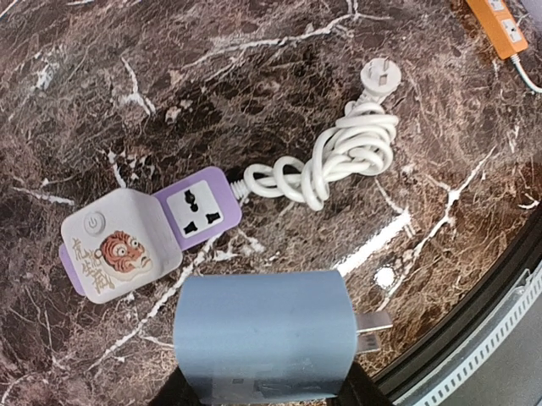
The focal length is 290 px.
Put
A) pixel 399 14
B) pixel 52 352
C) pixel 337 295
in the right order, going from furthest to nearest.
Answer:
1. pixel 399 14
2. pixel 52 352
3. pixel 337 295

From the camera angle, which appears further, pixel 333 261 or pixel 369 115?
pixel 333 261

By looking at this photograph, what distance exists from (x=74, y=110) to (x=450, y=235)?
0.401 meters

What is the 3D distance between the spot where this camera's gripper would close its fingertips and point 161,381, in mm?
219

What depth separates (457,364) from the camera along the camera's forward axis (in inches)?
10.58

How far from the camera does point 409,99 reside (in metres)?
0.258

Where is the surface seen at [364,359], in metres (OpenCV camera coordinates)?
(0.104, 0.161, 0.259)

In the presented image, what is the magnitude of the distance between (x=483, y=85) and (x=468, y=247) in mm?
202

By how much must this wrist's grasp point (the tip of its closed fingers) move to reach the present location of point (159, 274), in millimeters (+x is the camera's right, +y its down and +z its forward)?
(-61, -15, 60)

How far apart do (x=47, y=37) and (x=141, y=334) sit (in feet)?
1.083

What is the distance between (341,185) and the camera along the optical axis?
0.829 ft

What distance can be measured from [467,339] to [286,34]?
402 millimetres

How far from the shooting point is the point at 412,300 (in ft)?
0.860

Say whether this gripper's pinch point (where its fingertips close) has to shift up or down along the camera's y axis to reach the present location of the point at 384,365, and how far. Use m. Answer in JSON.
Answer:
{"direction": "down", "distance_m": 0.120}

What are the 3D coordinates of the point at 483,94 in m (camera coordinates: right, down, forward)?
(0.270, -0.135, 0.269)

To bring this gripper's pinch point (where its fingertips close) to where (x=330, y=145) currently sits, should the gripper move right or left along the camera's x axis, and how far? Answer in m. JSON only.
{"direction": "right", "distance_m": 0.053}

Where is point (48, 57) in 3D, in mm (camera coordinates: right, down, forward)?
(-229, -155, 222)

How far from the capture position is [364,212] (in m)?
0.255

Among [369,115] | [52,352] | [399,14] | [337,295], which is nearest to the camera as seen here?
[337,295]

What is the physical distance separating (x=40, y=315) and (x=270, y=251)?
25.4 cm

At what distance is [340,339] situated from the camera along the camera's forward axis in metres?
0.060

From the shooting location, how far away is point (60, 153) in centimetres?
22.8

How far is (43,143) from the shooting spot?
0.739 feet

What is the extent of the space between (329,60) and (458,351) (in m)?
0.363

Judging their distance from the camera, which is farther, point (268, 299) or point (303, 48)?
point (303, 48)

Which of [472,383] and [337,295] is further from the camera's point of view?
[472,383]

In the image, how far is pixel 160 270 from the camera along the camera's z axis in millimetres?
152
